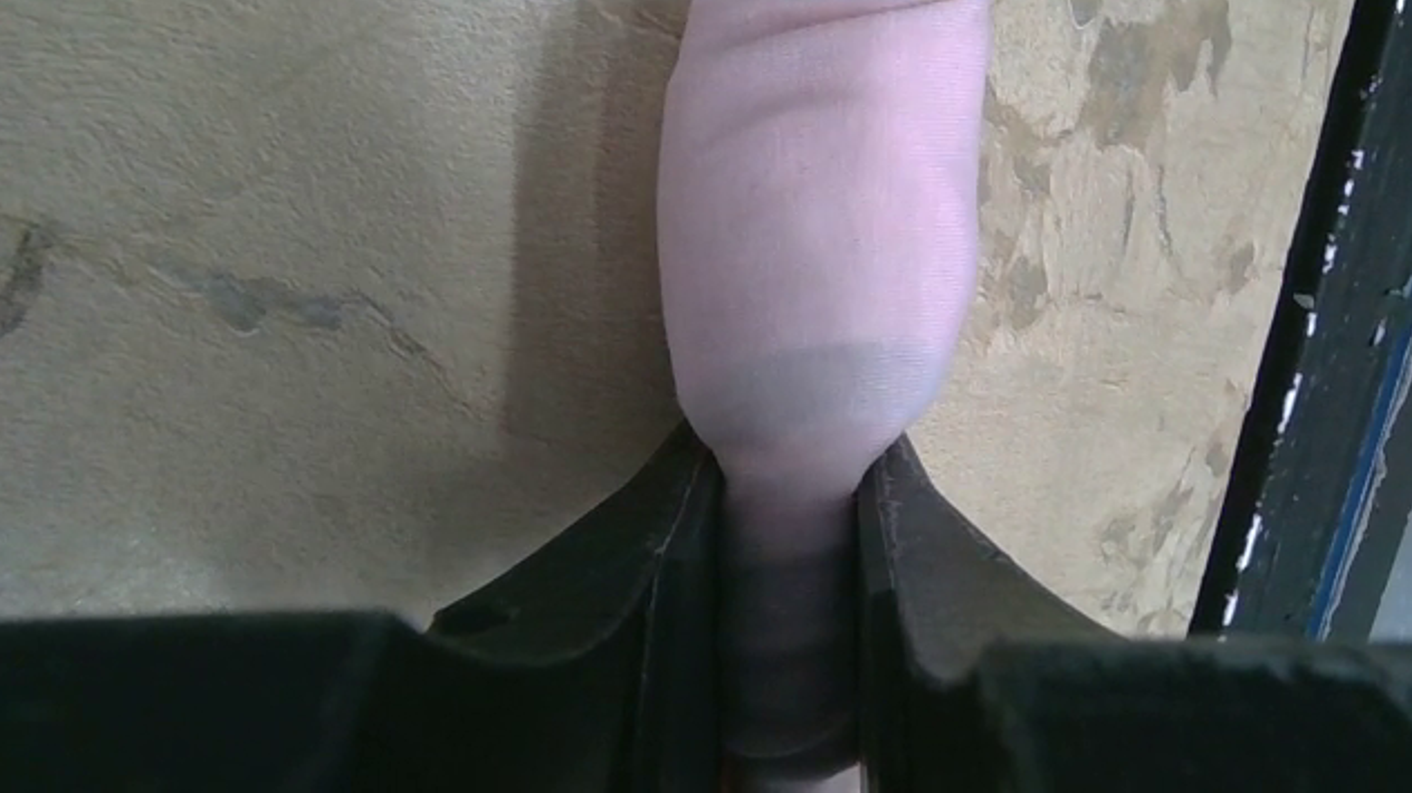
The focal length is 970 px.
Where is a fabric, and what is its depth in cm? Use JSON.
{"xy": [816, 179], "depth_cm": 10.5}
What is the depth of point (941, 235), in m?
0.11
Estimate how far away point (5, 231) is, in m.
0.09
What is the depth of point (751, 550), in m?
0.11
